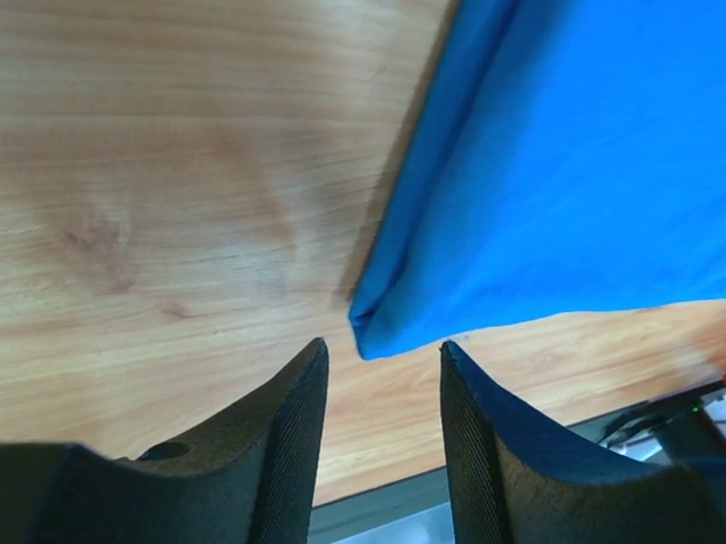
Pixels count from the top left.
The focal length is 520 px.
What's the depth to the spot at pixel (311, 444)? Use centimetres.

About 11 centimetres.

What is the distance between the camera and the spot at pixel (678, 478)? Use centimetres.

About 3 centimetres.

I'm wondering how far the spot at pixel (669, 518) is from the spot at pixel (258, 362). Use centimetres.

About 16 centimetres.

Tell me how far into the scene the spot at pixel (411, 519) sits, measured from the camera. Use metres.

About 0.52 metres.

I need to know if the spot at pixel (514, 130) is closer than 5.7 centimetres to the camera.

No.

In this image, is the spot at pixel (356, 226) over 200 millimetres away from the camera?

No.

